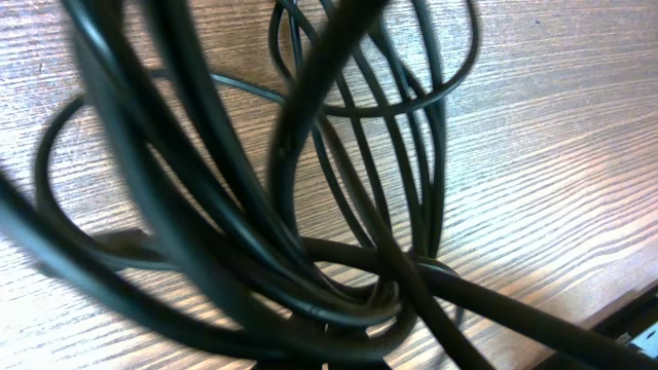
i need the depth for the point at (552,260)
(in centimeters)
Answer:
27.1 centimeters
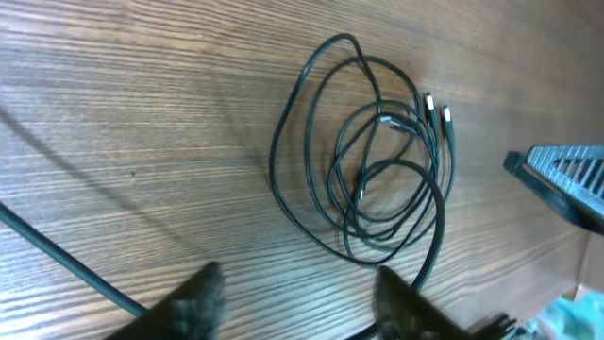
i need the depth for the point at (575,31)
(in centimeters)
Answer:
44.3 centimeters
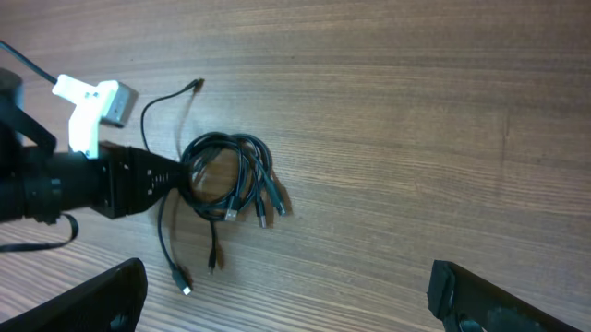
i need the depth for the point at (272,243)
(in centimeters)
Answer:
33.0 centimeters
